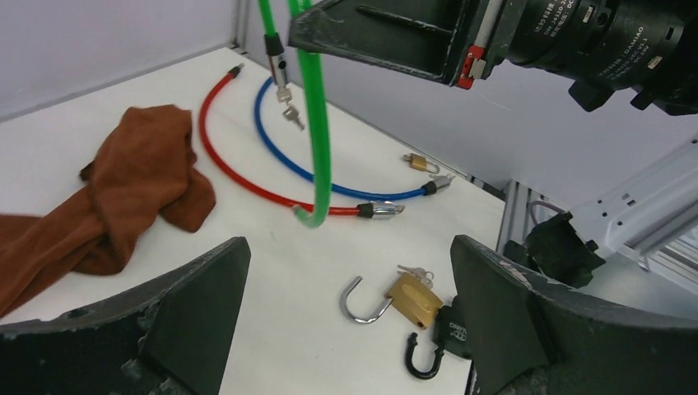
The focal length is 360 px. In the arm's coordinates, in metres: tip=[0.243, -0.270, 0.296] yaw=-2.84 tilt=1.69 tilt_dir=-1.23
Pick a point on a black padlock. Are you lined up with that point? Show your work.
Black padlock: pixel (449, 337)
Where the gripper would land if it went straight down: below the image
Gap right in the image ~ 0.197 m
Gap up in the image ~ 0.104 m
Image right, in the arm's axes = (cos(yaw), sin(yaw)) = (cos(-2.84), sin(-2.84)) = (-0.955, -0.297)
Image up, in the arm's axes = (-sin(yaw), cos(yaw)) = (0.297, -0.955)
Move = gap right * image right + gap up * image up = 0.197 * (-0.955, -0.297) + 0.104 * (0.297, -0.955) = (-0.157, -0.158) m
Target = tip + move = (0.243, -0.270) + (-0.157, -0.158) = (0.086, -0.428) m
Distance to move = sqrt((-0.157)**2 + (-0.158)**2) = 0.223 m
Lined up (within 0.02 m)? 0.223 >= 0.02, so no
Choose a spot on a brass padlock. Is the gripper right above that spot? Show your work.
Brass padlock: pixel (417, 304)
Where the gripper would land if it went straight down: below the image
Gap right in the image ~ 0.161 m
Gap up in the image ~ 0.148 m
Image right, in the arm's axes = (cos(yaw), sin(yaw)) = (cos(-2.84), sin(-2.84)) = (-0.955, -0.297)
Image up, in the arm's axes = (-sin(yaw), cos(yaw)) = (0.297, -0.955)
Move = gap right * image right + gap up * image up = 0.161 * (-0.955, -0.297) + 0.148 * (0.297, -0.955) = (-0.110, -0.189) m
Target = tip + move = (0.243, -0.270) + (-0.110, -0.189) = (0.133, -0.459) m
Distance to move = sqrt((-0.110)**2 + (-0.189)**2) = 0.219 m
Lined up (within 0.02 m)? 0.219 >= 0.02, so no
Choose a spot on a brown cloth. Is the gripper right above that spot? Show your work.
Brown cloth: pixel (144, 180)
Where the gripper would land if it went straight down: below the image
Gap right in the image ~ -0.214 m
Gap up in the image ~ 0.255 m
Image right, in the arm's axes = (cos(yaw), sin(yaw)) = (cos(-2.84), sin(-2.84)) = (-0.955, -0.297)
Image up, in the arm's axes = (-sin(yaw), cos(yaw)) = (0.297, -0.955)
Move = gap right * image right + gap up * image up = -0.214 * (-0.955, -0.297) + 0.255 * (0.297, -0.955) = (0.280, -0.180) m
Target = tip + move = (0.243, -0.270) + (0.280, -0.180) = (0.523, -0.450) m
Distance to move = sqrt(0.280**2 + (-0.180)**2) = 0.333 m
Lined up (within 0.02 m)? 0.333 >= 0.02, so no
